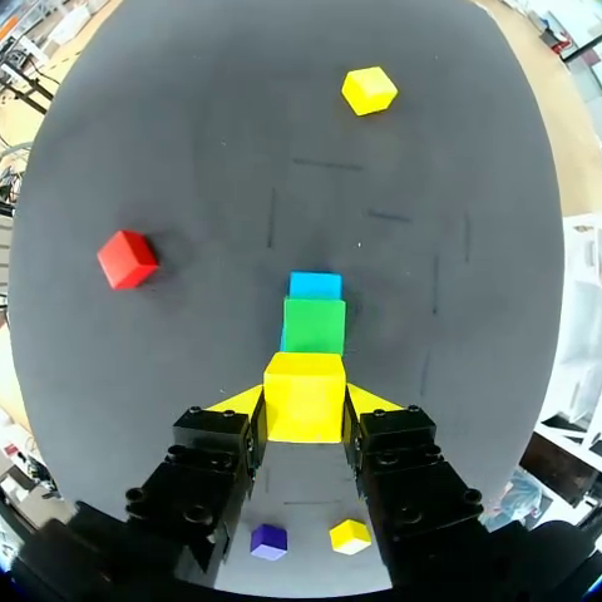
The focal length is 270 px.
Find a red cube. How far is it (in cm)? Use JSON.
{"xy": [126, 257], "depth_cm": 14.3}
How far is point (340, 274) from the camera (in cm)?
18.9
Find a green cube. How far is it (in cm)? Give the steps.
Pixel: (312, 320)
Opposite edges: (285, 324), (344, 327)
Span in the image = √((344 − 285)² + (327 − 324)²) = 59 px
Actual span ≈ 2.9 cm
Distance = focal length × actual span ÷ span in the image = 270 × 2.9 ÷ 59 = 13.3 cm
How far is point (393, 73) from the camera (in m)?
0.183
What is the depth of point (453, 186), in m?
0.195
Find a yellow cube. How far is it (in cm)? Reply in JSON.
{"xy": [369, 90], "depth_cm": 15.5}
